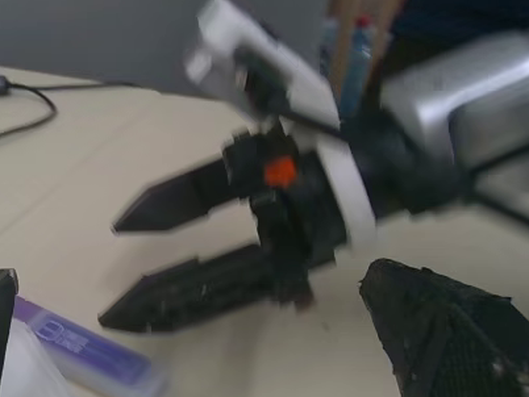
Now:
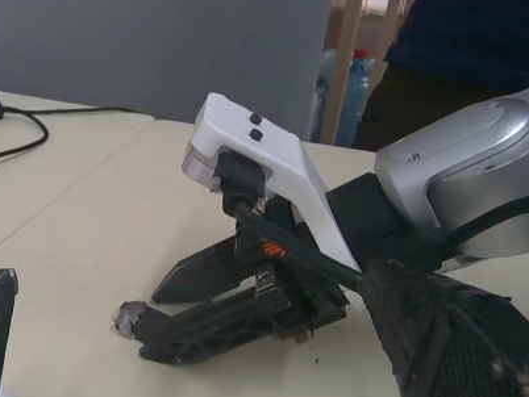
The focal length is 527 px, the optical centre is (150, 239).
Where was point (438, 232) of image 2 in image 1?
moved
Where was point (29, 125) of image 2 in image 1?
[36, 101]
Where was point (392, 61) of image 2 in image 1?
[396, 32]
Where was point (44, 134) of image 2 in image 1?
[51, 111]
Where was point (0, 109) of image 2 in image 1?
[7, 86]
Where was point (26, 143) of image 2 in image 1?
[35, 120]
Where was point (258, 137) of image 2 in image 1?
moved
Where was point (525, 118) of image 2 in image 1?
moved
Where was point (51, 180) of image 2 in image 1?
[59, 157]
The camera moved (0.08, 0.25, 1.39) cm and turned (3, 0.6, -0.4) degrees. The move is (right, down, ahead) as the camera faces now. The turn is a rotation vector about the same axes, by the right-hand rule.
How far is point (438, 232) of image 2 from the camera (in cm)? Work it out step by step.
Same point in image 1: it moved, so can't triangulate
Estimated depth ≈ 21.0 cm
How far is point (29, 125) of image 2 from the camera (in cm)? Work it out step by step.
Same point in image 1: (36, 101)
Lens distortion: small
With the camera's turn undone = (36, 101) rotated by (-3, -0.6, 0.4) degrees = (33, 129)
Parallax in x = 33 - 29 = 4 px, too small to triangulate
Estimated depth ≈ 60.6 cm
